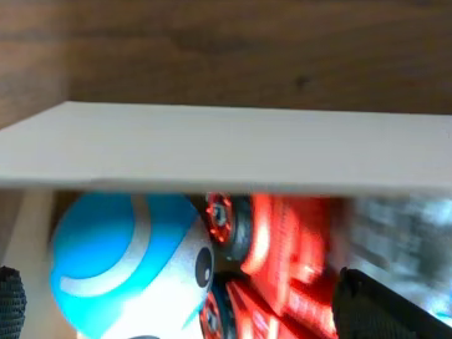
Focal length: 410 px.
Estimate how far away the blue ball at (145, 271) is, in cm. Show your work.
Actual size: about 4.9 cm
Endpoints: (51, 269), (212, 273)
Apparent size = sqrt((212 - 51)^2 + (273 - 269)^2) = 161 px
Depth = focal length * actual size / apparent size = 410 * 4.9 / 161 = 12.5 cm
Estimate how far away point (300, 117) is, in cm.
15.2
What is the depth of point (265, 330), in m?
0.136
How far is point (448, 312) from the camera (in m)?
0.113
